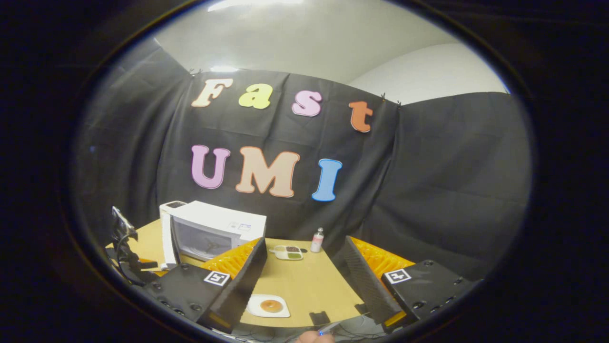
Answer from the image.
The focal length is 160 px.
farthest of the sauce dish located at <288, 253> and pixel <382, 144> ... pixel <382, 144>
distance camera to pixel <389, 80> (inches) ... 48.2
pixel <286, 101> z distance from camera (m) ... 0.900
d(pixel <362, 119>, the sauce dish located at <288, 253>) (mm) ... 1106
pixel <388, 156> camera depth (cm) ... 103.3
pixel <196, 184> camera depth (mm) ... 813
